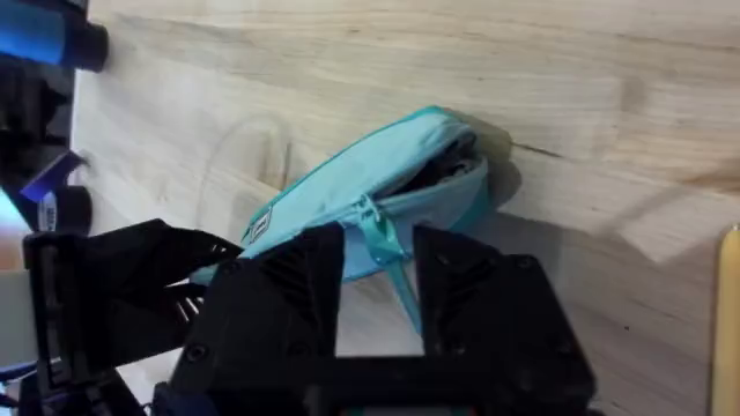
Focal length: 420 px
Input: What is the true 3D distance from the point at 153,154 to the zipper pull strap @ 384,240? (Unit: mm) A rough figure will do.
Output: 459 mm
Input: Range to the bag @ 346,190? (Unit: mm) A rough figure will do.
Output: 227 mm
Input: Along the viewing direction, how far away is the zipper pull strap @ 384,240? (Unit: mm) A rough figure will do.
Output: 209 mm
Input: distance camera the point at 212,169
(Unit: mm) A rough figure will do.
Output: 461 mm
Input: I'd like to know the distance between the point at 354,95 and the point at 212,169. (Unit: mm) A rough figure will do.
Output: 213 mm
Input: For this image, determine the depth of the point at 680,31. (Unit: mm) A rough figure will do.
Output: 201 mm
